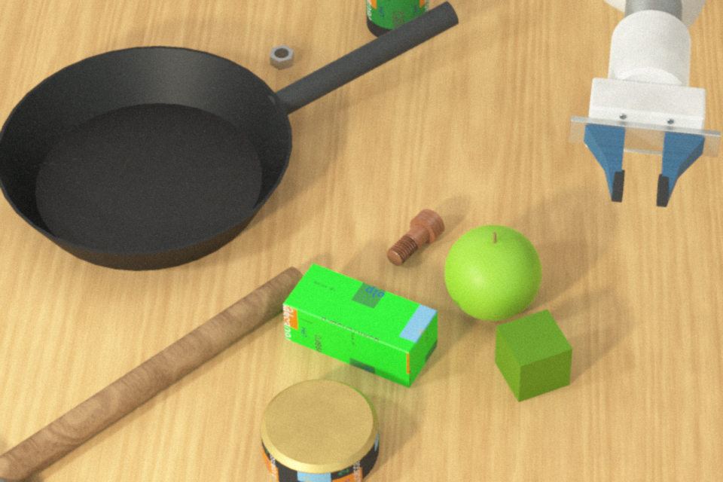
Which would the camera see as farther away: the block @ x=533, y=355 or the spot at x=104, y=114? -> spot at x=104, y=114
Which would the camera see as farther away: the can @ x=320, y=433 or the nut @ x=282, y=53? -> nut
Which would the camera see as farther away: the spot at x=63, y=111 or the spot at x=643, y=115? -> spot at x=63, y=111
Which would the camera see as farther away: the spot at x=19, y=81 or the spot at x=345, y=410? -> spot at x=19, y=81
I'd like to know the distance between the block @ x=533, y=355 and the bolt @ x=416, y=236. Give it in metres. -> 0.17
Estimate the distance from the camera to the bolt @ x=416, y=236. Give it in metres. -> 1.61
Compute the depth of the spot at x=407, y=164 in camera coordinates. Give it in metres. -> 1.69
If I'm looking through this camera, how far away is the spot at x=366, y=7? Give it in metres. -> 1.80
